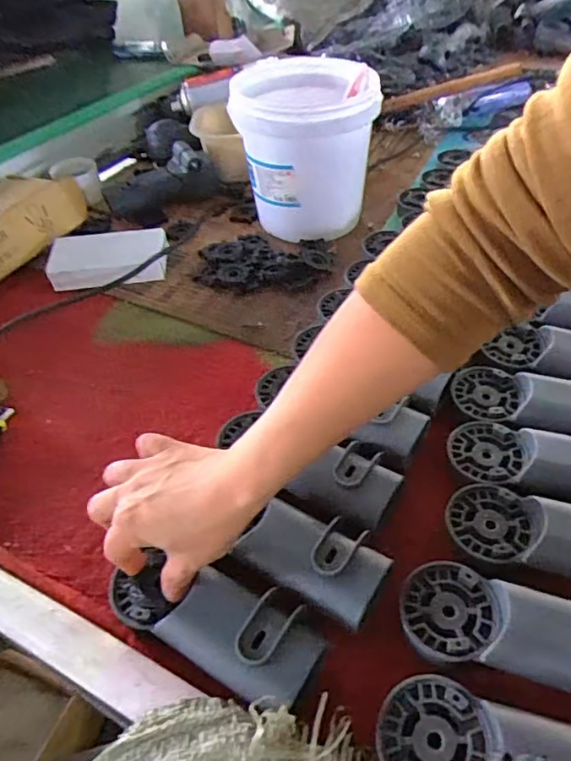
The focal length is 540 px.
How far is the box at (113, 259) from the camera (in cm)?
66.6
